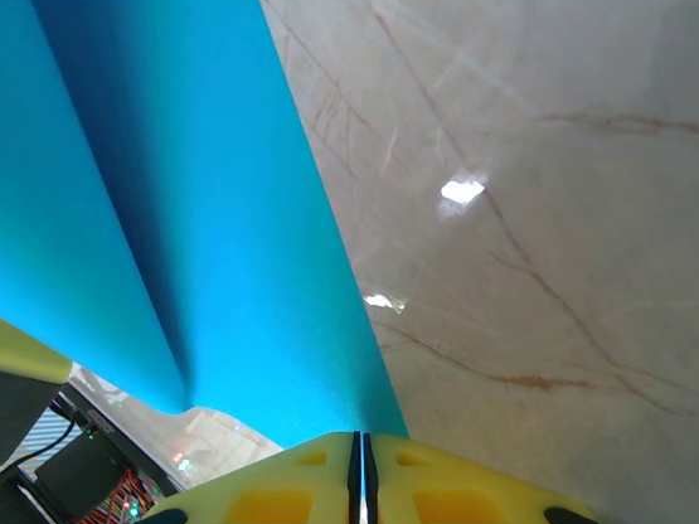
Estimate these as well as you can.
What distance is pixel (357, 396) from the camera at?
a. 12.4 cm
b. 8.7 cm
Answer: b. 8.7 cm
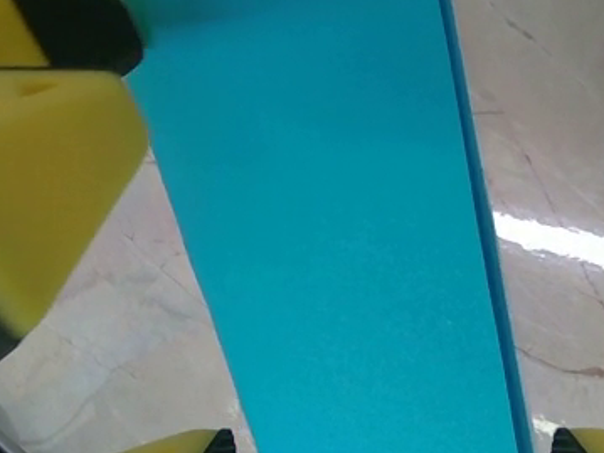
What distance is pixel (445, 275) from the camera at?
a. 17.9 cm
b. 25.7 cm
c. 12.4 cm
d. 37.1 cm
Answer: c. 12.4 cm
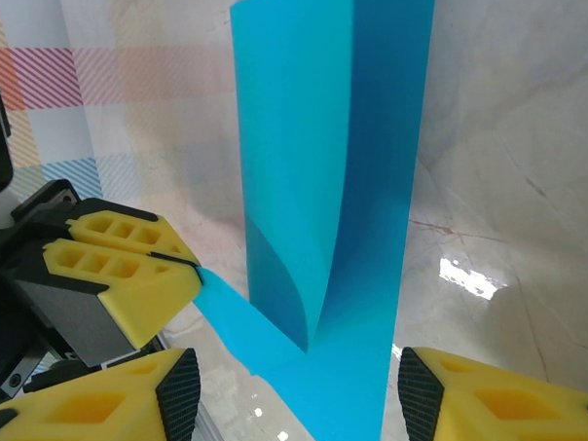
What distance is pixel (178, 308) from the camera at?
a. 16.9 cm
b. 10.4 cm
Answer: a. 16.9 cm
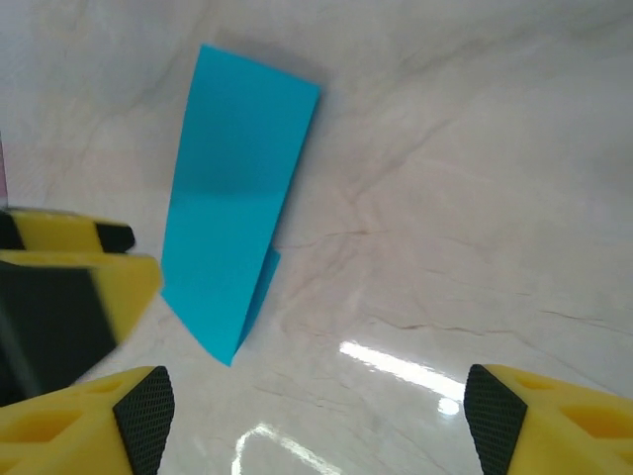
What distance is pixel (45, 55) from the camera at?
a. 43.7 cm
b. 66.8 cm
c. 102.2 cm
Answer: a. 43.7 cm
